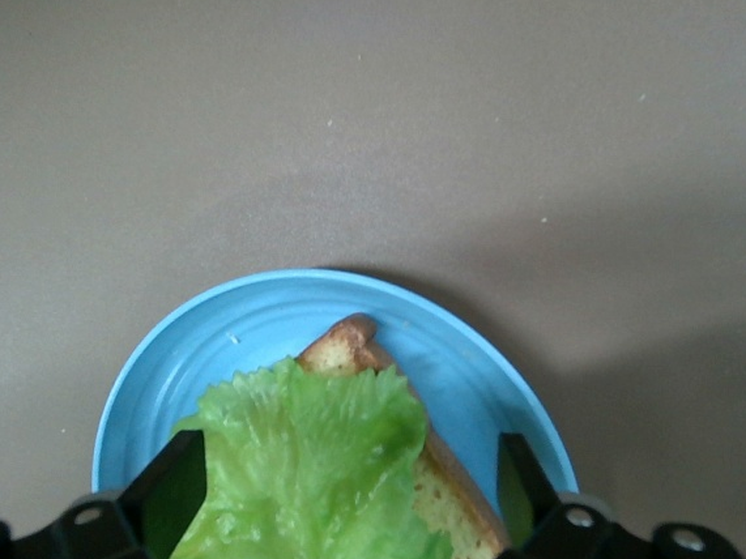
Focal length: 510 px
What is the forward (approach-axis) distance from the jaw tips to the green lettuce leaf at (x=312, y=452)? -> 13 mm
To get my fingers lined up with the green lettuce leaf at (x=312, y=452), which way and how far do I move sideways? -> left 16 mm
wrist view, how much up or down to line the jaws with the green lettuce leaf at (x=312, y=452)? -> down 9 mm
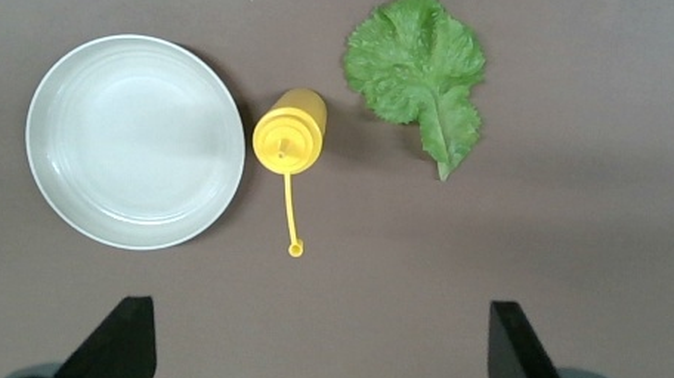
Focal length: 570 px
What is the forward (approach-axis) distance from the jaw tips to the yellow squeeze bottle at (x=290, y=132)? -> 222 mm
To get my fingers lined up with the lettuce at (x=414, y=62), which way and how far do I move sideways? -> right 59 mm
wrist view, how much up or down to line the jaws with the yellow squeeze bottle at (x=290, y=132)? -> up 17 mm
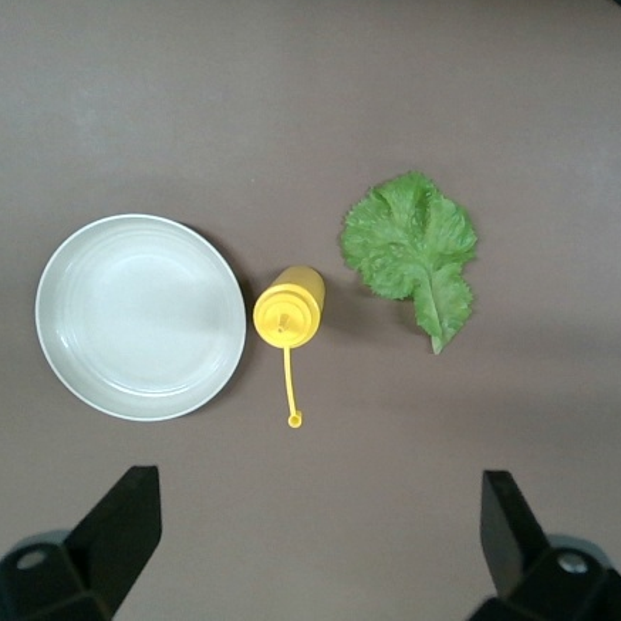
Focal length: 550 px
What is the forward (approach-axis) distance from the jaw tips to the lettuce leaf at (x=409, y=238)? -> 356 mm
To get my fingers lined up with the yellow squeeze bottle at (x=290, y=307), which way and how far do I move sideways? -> left 36 mm
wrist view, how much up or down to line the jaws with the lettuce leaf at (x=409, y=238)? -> up 60 mm
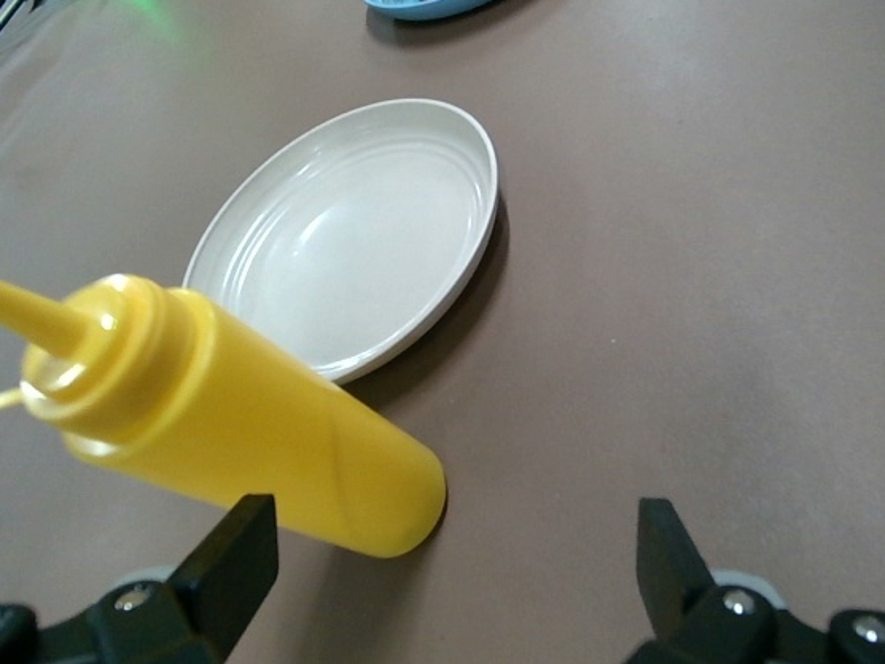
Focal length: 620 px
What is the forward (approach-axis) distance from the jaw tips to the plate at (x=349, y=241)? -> 200 mm
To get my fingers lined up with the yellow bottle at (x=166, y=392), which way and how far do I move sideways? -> left 66 mm
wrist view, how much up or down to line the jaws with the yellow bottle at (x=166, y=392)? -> up 39 mm
